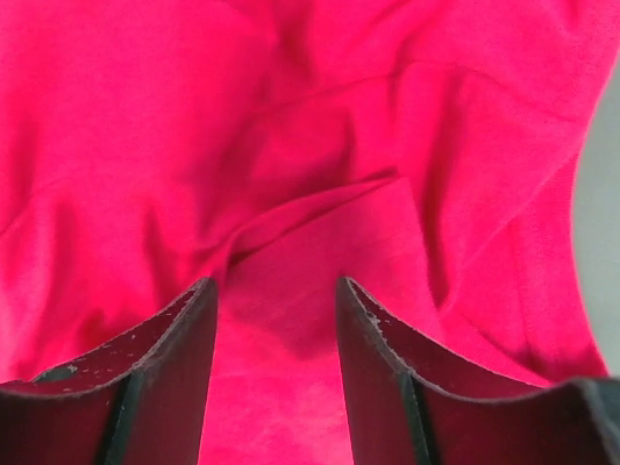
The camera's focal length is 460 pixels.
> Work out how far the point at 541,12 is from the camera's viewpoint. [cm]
13.0 centimetres
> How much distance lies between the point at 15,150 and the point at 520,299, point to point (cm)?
17.2 centimetres
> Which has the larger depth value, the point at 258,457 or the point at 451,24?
the point at 258,457
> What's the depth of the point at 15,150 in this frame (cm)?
12.4 centimetres
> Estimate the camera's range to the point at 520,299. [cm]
16.8 centimetres
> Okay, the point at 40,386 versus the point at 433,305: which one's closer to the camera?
the point at 40,386
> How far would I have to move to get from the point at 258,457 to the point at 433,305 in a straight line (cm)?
9.3 centimetres
